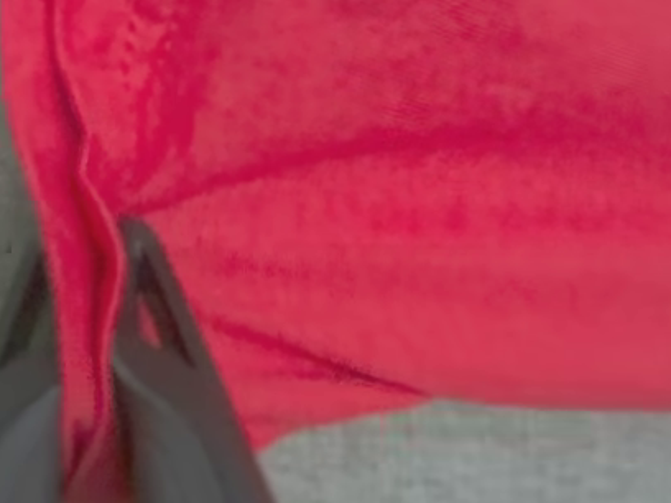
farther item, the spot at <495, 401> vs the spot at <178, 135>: the spot at <495, 401>
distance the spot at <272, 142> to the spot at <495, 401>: 5.1 cm
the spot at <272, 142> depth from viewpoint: 10.4 cm
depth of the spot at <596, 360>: 13.5 cm
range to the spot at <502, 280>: 12.6 cm
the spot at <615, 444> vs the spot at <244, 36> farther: the spot at <615, 444>
